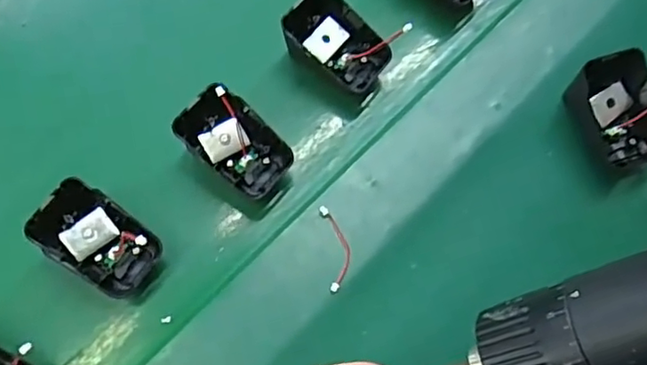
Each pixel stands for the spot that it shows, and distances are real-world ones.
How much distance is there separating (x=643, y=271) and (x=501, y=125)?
0.247 metres

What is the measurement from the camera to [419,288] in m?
0.358

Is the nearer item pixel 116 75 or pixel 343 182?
pixel 343 182

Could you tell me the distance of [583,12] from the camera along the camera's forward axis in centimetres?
43.4

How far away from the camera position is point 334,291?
35.6 cm

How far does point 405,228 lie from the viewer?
37.1cm

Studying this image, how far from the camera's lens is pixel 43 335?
359 millimetres

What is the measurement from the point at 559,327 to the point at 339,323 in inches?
7.59

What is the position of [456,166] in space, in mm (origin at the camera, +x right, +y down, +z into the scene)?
(84, -10, 387)

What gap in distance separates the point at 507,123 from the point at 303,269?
165 millimetres

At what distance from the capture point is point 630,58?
0.377m

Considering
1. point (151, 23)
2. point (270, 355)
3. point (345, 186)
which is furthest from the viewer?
point (151, 23)

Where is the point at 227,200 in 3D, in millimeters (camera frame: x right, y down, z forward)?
(-62, 12, 385)

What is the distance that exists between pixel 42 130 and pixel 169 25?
0.156 meters

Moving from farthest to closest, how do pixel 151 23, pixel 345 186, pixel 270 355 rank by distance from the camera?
pixel 151 23 → pixel 345 186 → pixel 270 355

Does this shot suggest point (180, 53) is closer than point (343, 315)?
No

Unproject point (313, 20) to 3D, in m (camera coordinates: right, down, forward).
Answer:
(-0.007, -0.104, 0.393)

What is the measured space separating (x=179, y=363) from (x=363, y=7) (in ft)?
0.923

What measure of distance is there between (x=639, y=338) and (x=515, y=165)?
241 mm

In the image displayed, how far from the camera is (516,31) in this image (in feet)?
1.423

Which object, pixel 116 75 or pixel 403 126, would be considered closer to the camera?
pixel 403 126

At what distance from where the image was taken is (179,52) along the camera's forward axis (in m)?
0.488

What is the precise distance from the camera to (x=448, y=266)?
1.193 feet
